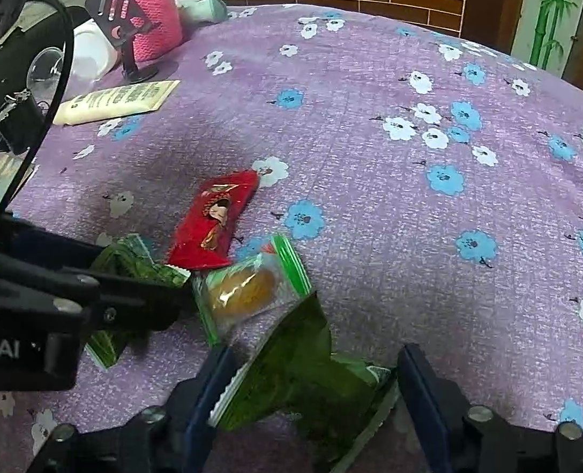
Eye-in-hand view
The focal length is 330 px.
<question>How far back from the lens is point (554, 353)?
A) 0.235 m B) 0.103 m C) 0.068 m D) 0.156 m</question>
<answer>B)</answer>
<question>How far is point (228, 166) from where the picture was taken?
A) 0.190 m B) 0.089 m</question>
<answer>A)</answer>
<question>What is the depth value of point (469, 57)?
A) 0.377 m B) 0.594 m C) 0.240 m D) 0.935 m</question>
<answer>C)</answer>
